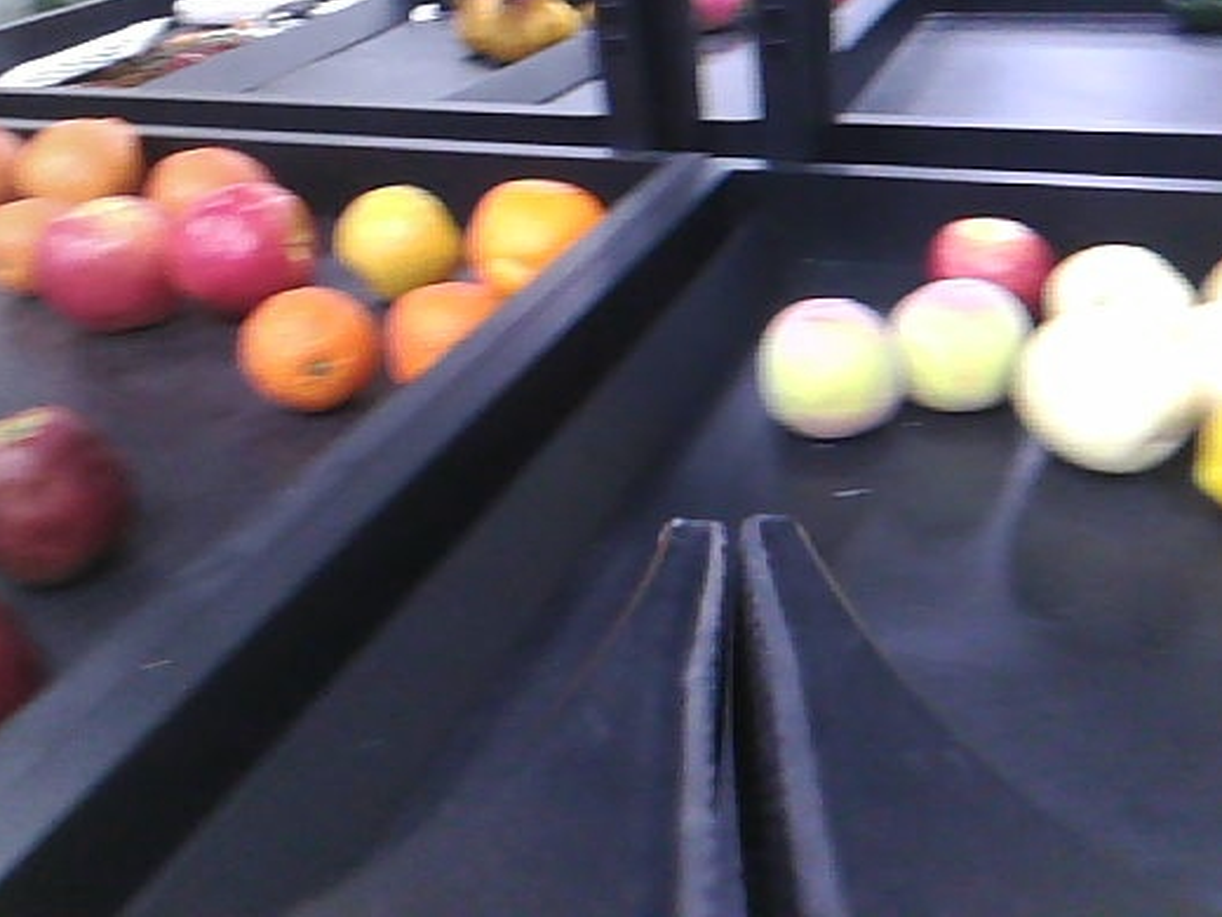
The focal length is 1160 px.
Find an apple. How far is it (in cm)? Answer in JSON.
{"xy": [52, 480], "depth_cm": 55.5}
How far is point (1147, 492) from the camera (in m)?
0.593
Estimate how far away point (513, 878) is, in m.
0.060
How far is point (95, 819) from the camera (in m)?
0.370
